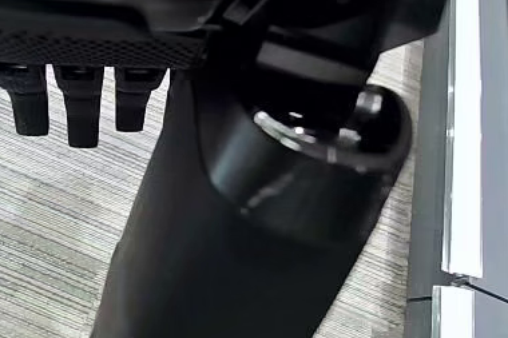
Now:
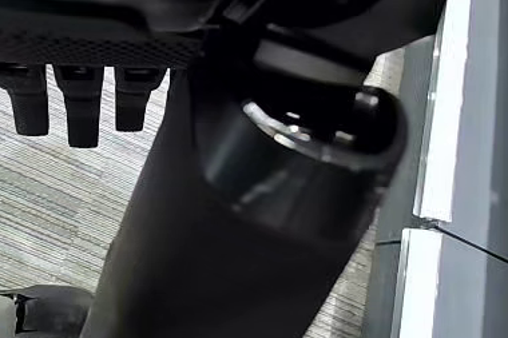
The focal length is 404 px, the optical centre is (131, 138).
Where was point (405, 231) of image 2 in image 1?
[436, 289]
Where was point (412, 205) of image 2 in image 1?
[440, 259]
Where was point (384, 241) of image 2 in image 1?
[415, 297]
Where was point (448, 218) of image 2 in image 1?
[479, 273]
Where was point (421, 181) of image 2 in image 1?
[447, 233]
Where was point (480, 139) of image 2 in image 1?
[503, 189]
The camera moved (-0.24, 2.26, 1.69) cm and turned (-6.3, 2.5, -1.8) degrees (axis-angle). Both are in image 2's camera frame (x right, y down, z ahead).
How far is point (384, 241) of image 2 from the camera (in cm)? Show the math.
Match in image 1: (415, 297)
Lens distortion: small
With the camera's turn undone = (415, 297) rotated by (6.3, -2.5, 1.8) degrees = (376, 252)
Disparity in y = 252 − 241 = 11 px
Pixels from centre = 252 − 138 = 114 px
Depth = (focal length × move down − pixels from centre × move ahead) ÷ disparity = (404 × 2.26 − 114 × 1.69) ÷ 11 = (913.04 − 192.66) ÷ 11 = 720.38 ÷ 11 = 65.5 cm
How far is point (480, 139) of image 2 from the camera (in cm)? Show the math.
Match in image 1: (503, 189)
Lens distortion: small
With the camera's turn undone = (503, 189) rotated by (6.3, -2.5, 1.8) degrees = (468, 154)
Disparity in y = 154 − 139 = 15 px
Pixels from centre = 154 − 138 = 16 px
Depth = (focal length × move down − pixels from centre × move ahead) ÷ disparity = (404 × 2.26 − 16 × 1.69) ÷ 15 = (913.04 − 27.04) ÷ 15 = 886 ÷ 15 = 59.1 cm
